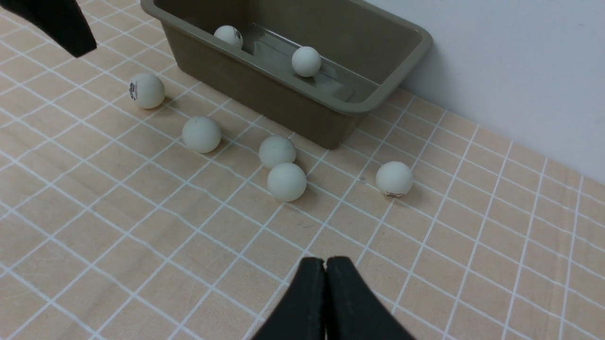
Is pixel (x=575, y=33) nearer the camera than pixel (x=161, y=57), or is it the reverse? pixel (x=575, y=33)
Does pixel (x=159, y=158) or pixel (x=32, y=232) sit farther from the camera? pixel (x=159, y=158)
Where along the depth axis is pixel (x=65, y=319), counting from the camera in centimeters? 33.2 centimeters
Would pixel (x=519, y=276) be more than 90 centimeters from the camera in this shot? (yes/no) no
